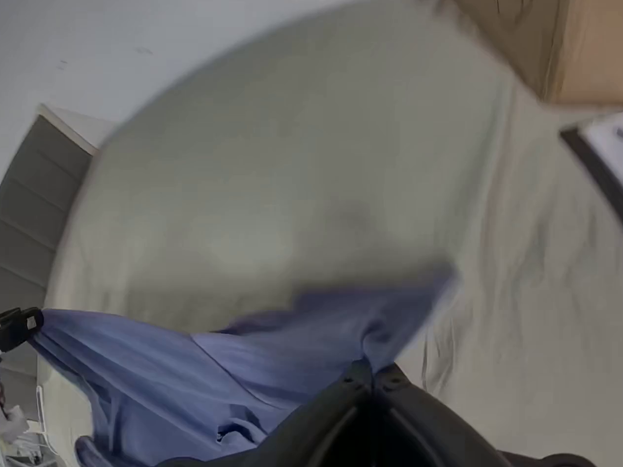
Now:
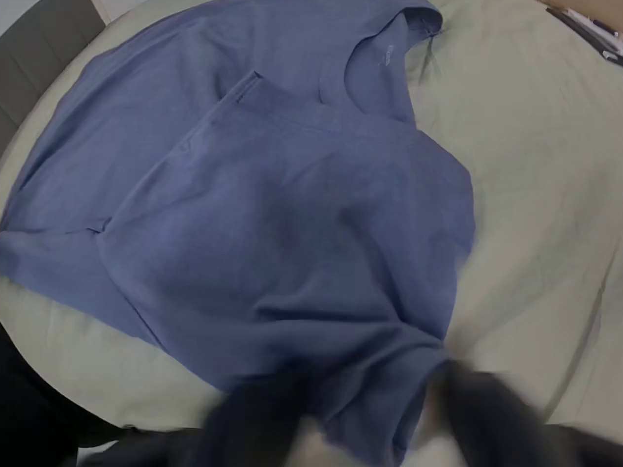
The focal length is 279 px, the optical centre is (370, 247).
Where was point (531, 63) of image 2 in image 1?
[533, 352]
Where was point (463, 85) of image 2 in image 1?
hidden
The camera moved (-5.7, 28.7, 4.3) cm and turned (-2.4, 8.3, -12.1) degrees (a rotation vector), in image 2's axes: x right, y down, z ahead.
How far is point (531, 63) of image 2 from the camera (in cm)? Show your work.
Same point in image 1: (533, 352)
Lens distortion: too large to triangulate
Estimated depth ~ 19.7 cm
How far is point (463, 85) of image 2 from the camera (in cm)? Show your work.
Same point in image 1: hidden, so can't triangulate
Estimated depth ~ 17.7 cm
